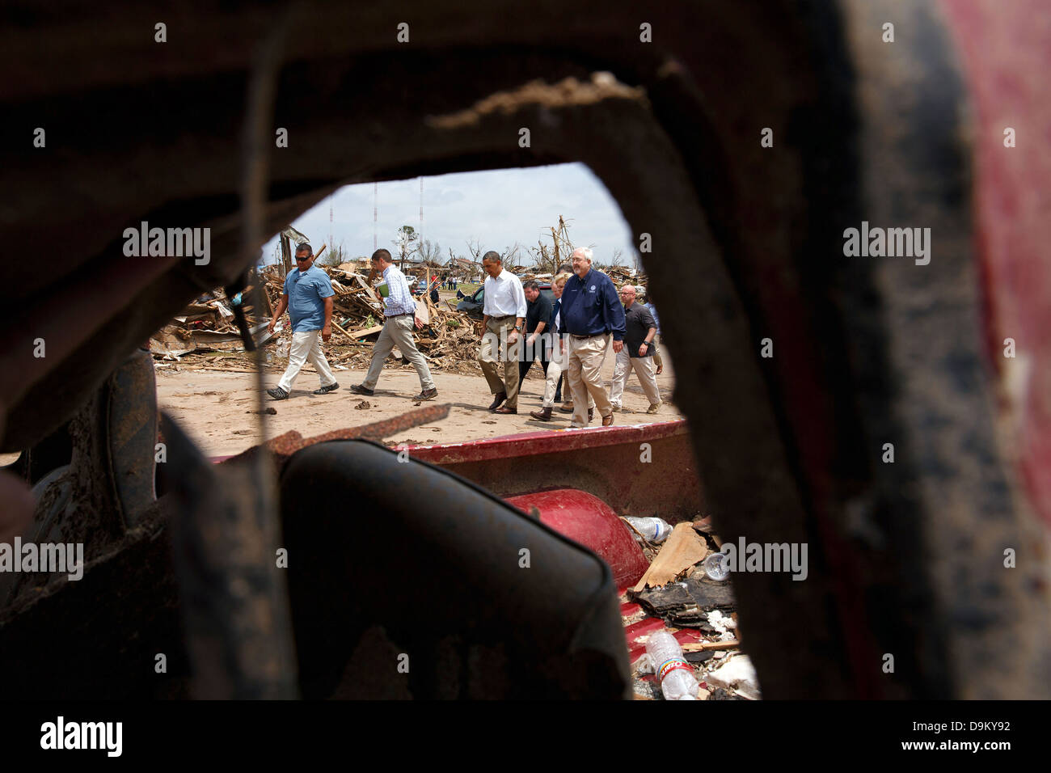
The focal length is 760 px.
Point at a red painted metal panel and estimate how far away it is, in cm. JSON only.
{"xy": [585, 465], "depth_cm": 267.6}
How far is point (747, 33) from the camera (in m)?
0.881
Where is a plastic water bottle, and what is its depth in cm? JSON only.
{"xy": [672, 667], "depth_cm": 204.3}
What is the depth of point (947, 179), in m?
0.866
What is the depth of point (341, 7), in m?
0.885
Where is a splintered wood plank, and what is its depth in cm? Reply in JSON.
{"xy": [675, 556], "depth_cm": 257.6}
